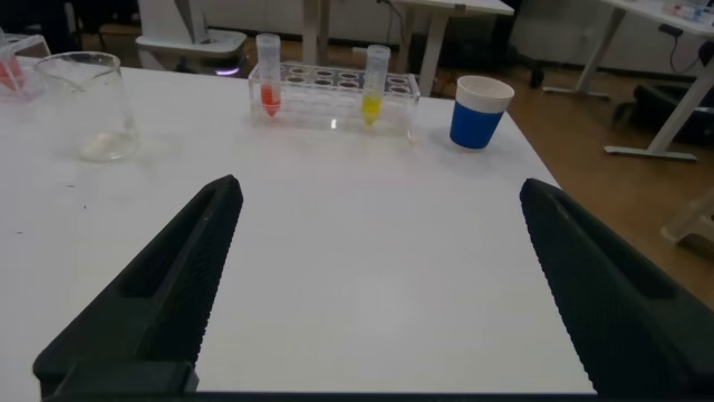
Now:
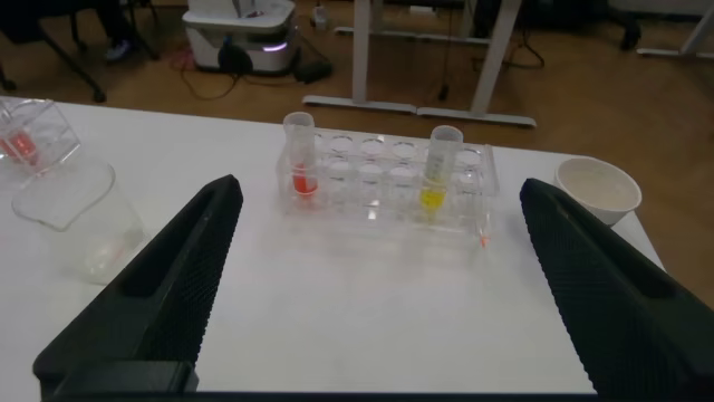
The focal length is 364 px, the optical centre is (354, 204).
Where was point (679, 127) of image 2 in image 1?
[578, 145]
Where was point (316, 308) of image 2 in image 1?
[283, 176]
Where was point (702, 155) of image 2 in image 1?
[596, 165]
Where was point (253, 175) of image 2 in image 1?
[225, 106]
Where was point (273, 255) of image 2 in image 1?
[246, 148]
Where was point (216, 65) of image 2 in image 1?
hidden
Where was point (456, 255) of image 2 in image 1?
[392, 150]
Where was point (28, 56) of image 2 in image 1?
out of view
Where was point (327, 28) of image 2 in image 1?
hidden
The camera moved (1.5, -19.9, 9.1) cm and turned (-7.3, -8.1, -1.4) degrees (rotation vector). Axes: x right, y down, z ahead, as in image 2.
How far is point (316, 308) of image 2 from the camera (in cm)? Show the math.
In image 1: (283, 176)
Lens distortion: small
With the camera's turn undone = (283, 176) rotated by (7.3, 8.1, 1.4) degrees = (336, 128)
Disparity in y = 128 − 308 = -180 px
Pixels from centre = 128 − 204 = -76 px
Depth = (focal length × move down − pixels from centre × move ahead) ÷ disparity = (364 × (-19.9) − (-76) × 9.1) ÷ (-180) = (-7243.6 − (-691.6)) ÷ (-180) = -6552 ÷ (-180) = 36.4 cm
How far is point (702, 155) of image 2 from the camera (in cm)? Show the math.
In image 1: (596, 165)
Lens distortion: small
With the camera's turn undone = (596, 165) rotated by (7.3, 8.1, 1.4) degrees = (687, 117)
Disparity in y = 117 − 155 = -38 px
Pixels from centre = 117 − 204 = -87 px
Depth = (focal length × move down − pixels from centre × move ahead) ÷ disparity = (364 × (-19.9) − (-87) × 9.1) ÷ (-38) = (-7243.6 − (-791.7)) ÷ (-38) = -6451.9 ÷ (-38) = 169.8 cm
